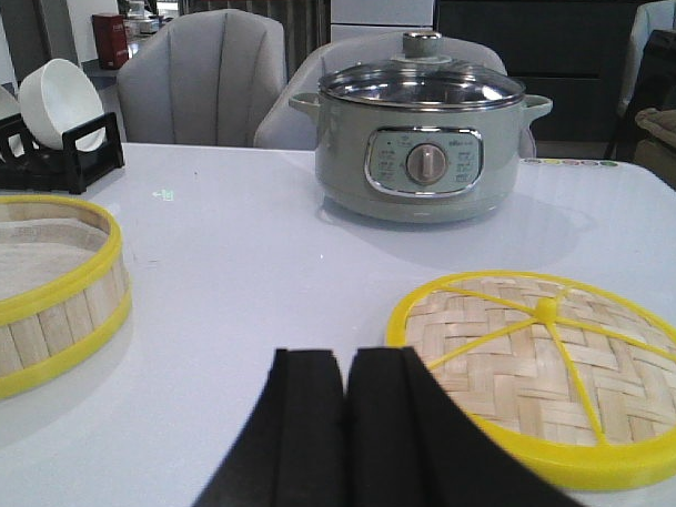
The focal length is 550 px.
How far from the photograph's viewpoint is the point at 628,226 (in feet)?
2.060

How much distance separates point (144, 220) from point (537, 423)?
1.561ft

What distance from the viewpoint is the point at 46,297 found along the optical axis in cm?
36.7

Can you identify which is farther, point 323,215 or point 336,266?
point 323,215

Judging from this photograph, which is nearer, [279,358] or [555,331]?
[279,358]

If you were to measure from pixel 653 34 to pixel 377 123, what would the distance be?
207.0cm

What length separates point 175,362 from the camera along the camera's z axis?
0.404 metres

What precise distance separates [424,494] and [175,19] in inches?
64.79

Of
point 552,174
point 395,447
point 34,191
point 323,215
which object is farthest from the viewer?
point 552,174

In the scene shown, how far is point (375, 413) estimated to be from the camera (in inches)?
3.70

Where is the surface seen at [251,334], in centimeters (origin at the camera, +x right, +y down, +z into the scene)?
(-6.9, 6.4, 43.5)

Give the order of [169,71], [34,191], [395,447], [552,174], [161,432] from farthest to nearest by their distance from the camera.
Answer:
[169,71], [552,174], [34,191], [161,432], [395,447]

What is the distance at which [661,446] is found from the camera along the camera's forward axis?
0.312 meters

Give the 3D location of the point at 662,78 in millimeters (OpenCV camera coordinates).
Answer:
(1138, -616, 1921)

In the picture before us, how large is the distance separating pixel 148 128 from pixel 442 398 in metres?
1.573

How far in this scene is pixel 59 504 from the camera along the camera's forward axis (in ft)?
0.977

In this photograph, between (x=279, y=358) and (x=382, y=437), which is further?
(x=279, y=358)

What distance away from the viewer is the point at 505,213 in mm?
656

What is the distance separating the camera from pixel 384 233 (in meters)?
0.604

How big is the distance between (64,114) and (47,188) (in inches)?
4.14

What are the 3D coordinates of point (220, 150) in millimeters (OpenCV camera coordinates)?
(-188, -165, 872)

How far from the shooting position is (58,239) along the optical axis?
0.506 metres

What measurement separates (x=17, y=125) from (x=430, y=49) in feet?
1.779
